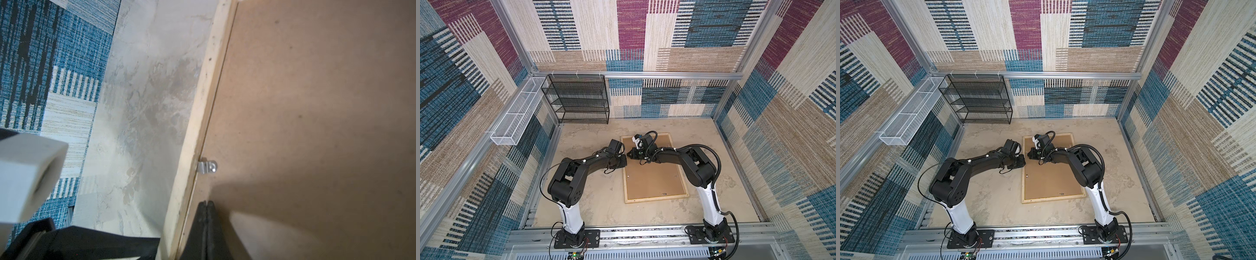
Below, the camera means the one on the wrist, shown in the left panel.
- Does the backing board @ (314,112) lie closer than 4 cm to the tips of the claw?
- no
